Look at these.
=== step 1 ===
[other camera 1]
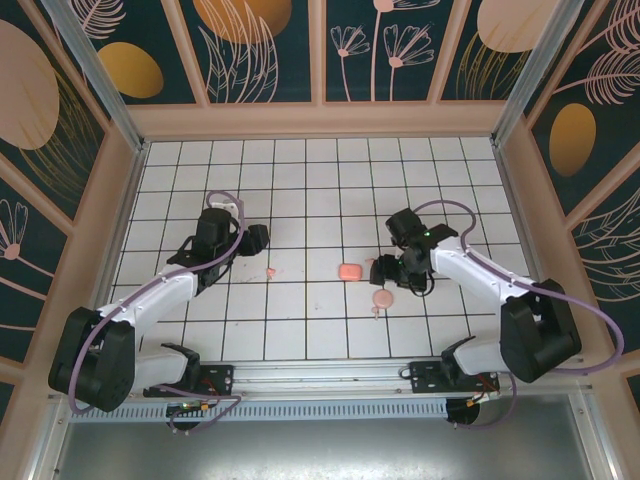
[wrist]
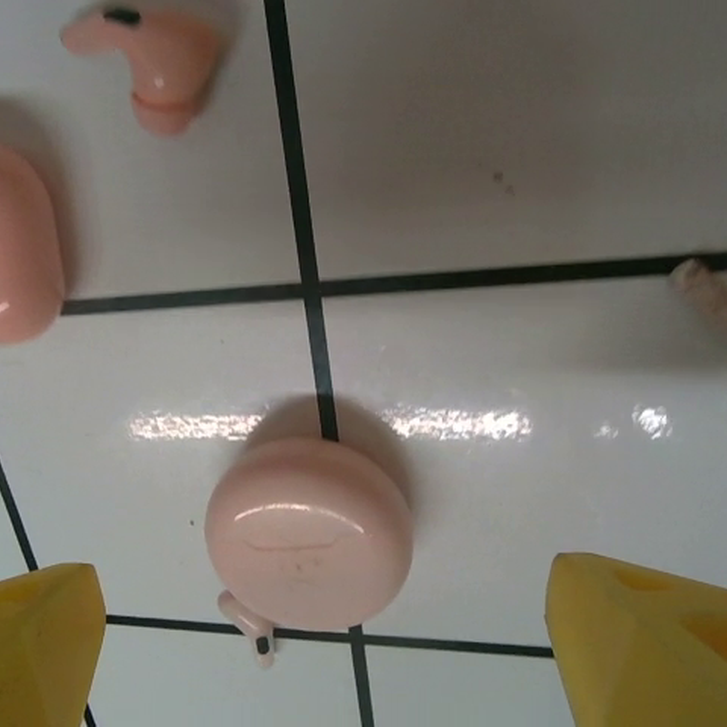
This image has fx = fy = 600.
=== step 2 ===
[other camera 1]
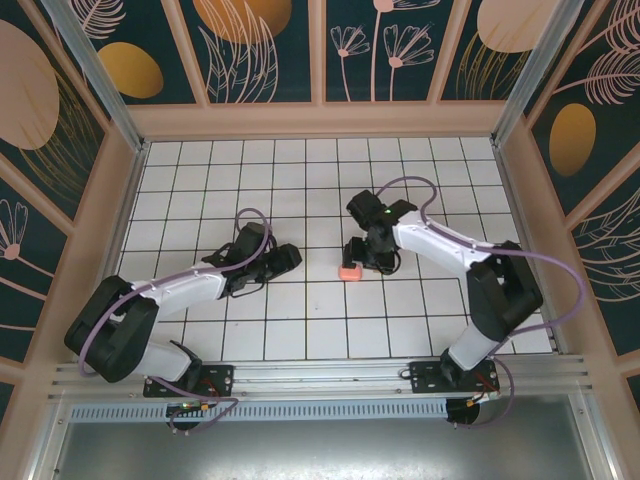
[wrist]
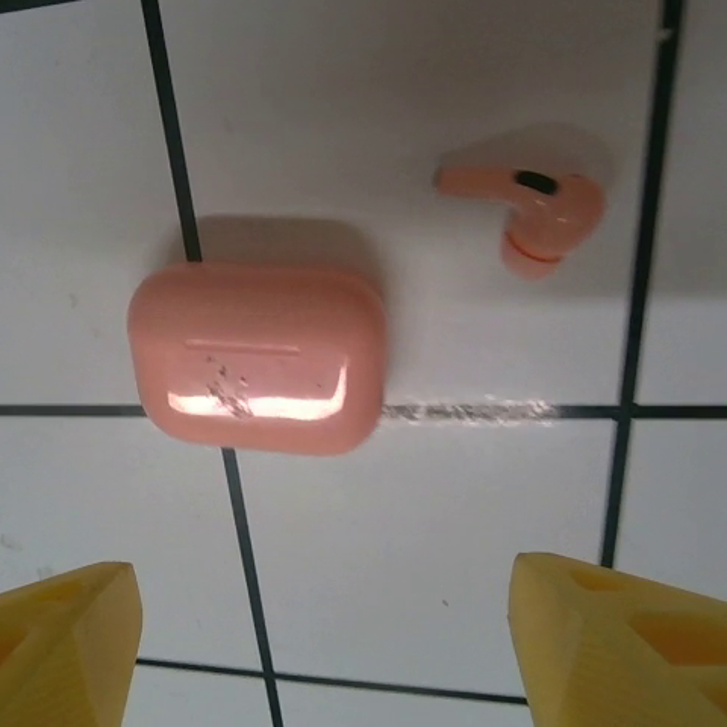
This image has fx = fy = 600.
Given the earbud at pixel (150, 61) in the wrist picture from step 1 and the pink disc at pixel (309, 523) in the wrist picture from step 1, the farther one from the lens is the pink disc.
